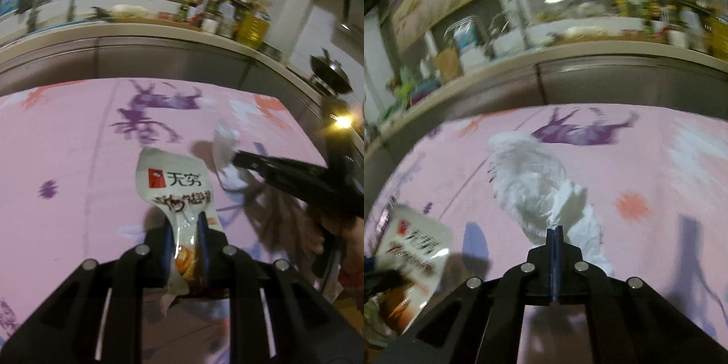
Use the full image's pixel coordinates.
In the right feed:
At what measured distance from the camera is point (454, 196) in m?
0.231

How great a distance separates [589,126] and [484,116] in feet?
1.099

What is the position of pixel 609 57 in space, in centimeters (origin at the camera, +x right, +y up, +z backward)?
(17.9, 36.9, -37.9)

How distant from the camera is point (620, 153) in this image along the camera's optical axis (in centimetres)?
19.3

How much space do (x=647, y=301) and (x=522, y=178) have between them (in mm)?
116

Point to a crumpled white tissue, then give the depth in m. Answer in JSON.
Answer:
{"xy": [533, 182], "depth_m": 0.134}

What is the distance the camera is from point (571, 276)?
0.246 feet

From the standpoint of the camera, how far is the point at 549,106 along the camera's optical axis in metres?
0.353

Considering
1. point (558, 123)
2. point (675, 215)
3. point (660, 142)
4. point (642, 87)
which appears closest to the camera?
point (675, 215)

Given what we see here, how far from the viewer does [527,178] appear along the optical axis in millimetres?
134

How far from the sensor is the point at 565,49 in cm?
38.4

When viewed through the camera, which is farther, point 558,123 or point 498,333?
point 558,123

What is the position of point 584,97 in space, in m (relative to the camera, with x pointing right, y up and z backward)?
(0.120, 0.269, -0.489)

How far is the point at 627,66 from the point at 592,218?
49.7 cm

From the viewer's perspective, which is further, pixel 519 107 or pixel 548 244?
pixel 519 107

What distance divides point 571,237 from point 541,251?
0.133 ft

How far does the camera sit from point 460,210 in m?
0.208

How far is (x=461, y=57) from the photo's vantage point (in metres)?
0.797
